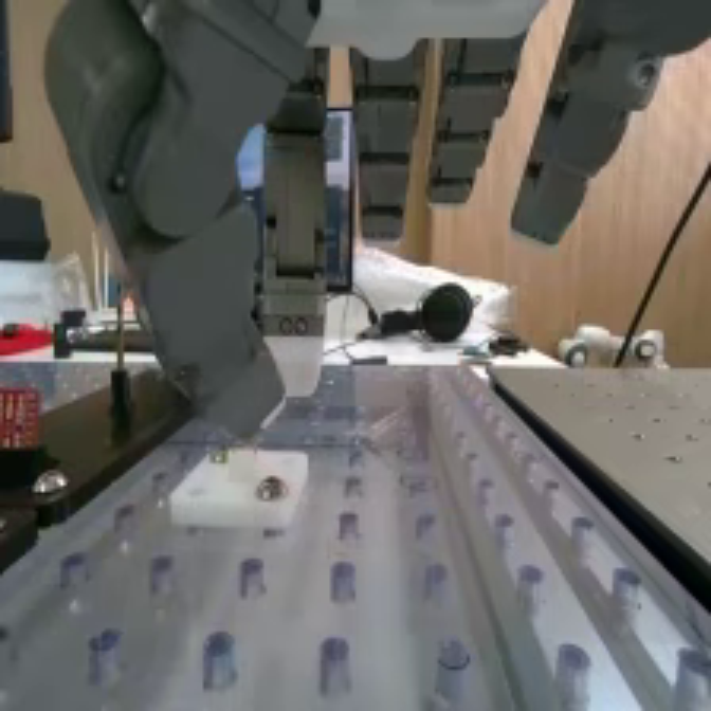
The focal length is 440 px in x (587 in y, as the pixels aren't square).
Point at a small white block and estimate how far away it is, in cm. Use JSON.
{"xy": [207, 496], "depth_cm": 13.7}
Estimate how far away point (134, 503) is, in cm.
14.8
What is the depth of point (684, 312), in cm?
256.8
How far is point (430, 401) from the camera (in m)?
0.266
